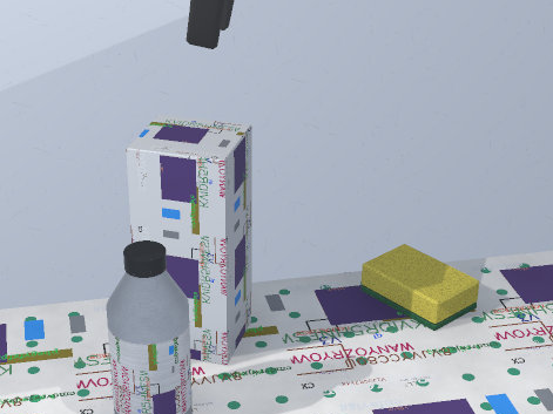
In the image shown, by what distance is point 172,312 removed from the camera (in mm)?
772

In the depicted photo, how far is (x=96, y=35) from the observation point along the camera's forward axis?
113.3cm

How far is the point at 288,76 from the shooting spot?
120.4cm

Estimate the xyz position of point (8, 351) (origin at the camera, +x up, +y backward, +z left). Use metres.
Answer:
(-0.121, -0.909, 0.224)

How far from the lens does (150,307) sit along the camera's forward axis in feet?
2.51

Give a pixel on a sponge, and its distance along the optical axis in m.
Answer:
(419, 286), 0.955 m

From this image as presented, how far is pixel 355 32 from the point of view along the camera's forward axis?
3.929ft

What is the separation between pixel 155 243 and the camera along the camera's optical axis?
780 mm

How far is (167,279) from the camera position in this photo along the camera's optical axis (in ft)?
2.55

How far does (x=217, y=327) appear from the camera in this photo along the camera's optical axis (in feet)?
2.89

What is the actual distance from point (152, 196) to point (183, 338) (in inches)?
4.69

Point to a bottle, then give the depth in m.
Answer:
(149, 347), 0.773 m

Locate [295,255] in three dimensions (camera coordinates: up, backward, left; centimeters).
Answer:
(-5.7, -131.2, -2.2)
